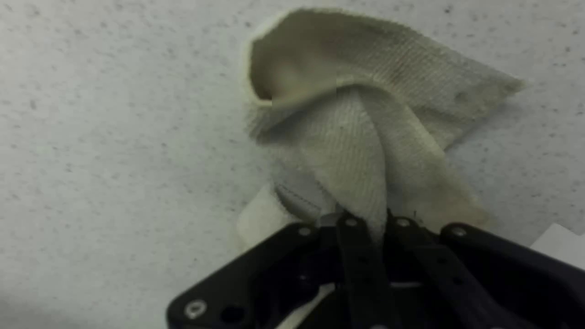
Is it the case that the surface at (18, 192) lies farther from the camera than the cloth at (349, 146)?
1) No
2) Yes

2

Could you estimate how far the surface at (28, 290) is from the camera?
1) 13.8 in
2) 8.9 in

2

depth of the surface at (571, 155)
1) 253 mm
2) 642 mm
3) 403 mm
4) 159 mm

4

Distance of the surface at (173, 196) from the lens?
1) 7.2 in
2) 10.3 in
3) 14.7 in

1

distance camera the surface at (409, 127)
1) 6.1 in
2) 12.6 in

1

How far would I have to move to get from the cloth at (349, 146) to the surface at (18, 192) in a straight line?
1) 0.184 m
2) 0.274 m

1

